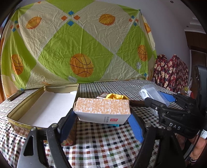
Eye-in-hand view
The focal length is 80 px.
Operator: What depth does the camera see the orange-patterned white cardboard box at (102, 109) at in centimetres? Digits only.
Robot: 9.9
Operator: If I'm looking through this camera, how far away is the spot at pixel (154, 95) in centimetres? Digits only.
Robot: 15.8
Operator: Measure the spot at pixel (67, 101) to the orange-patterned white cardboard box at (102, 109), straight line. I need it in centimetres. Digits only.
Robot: 23.4
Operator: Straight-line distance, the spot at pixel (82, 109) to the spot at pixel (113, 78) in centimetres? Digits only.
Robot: 52.4
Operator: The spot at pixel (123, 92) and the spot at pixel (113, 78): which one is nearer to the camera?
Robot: spot at pixel (123, 92)
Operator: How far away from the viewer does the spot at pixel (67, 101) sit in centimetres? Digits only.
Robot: 28.8
